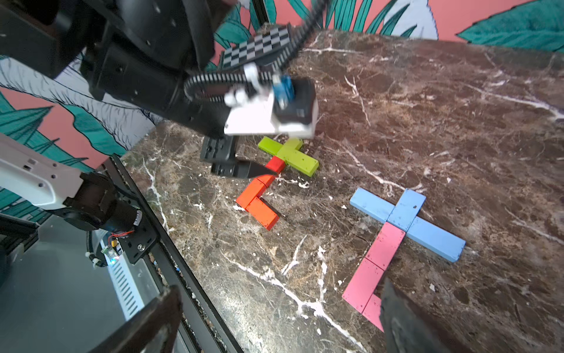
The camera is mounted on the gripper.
The pink block at (385, 248) — how long is it? In cm, please. No need to be exact.
=> 6 cm
How far away does the light blue blocks at (406, 211) sit from the point where this was shot? In cm, please. No need to be exact.
=> 30 cm
